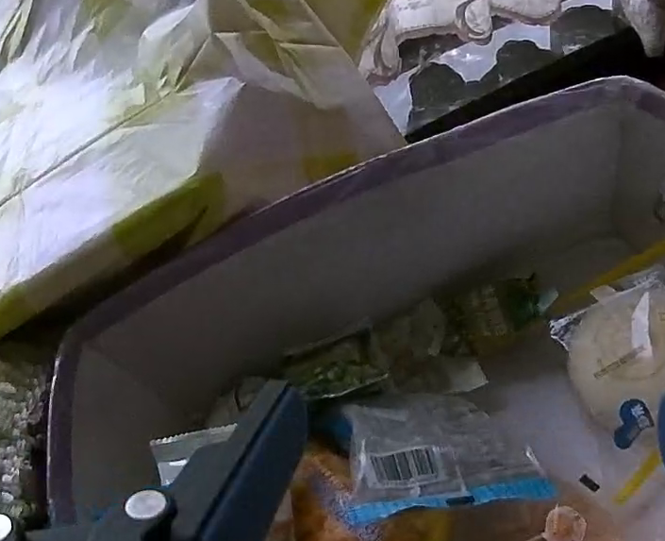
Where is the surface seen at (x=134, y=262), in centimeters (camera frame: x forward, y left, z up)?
(25.9, 9.3, 0.3)

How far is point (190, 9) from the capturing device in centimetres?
28.6

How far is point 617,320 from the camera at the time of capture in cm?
24.8

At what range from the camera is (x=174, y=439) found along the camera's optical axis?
24.4 centimetres

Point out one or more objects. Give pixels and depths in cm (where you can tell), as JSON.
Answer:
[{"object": "clear wrap", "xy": [634, 356]}, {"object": "barcode", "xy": [420, 451], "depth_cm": 22.0}]

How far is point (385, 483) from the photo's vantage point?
20.9cm

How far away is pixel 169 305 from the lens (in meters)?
0.27

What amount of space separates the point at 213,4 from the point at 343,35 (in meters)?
0.30

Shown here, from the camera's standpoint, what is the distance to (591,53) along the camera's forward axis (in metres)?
0.98

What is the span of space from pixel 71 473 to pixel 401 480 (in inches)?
5.56

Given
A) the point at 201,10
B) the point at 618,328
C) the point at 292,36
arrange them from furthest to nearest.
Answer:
the point at 292,36
the point at 201,10
the point at 618,328

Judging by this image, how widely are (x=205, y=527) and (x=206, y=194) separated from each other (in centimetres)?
18.5

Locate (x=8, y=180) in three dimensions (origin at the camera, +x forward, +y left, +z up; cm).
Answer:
(31.1, 20.0, 4.9)

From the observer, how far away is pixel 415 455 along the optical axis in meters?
0.22

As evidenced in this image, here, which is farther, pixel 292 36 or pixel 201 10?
pixel 292 36

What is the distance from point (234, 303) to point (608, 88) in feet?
0.67

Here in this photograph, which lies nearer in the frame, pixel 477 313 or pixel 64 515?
pixel 64 515

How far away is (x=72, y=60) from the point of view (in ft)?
1.17
